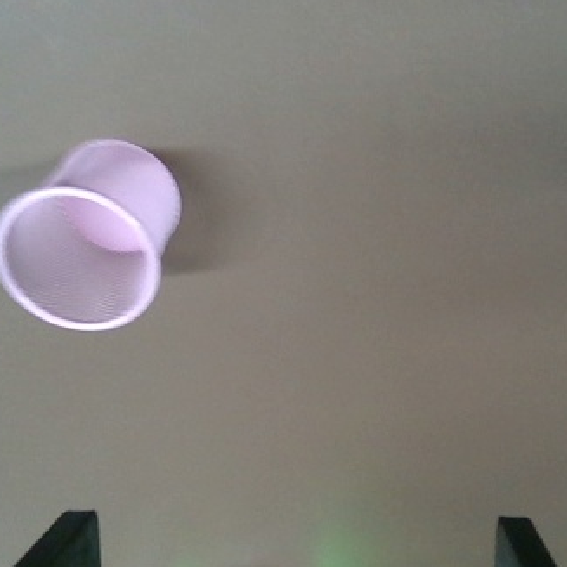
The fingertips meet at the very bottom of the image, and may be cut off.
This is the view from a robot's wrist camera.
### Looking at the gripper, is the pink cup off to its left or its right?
Left

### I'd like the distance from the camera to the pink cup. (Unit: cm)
45.3 cm

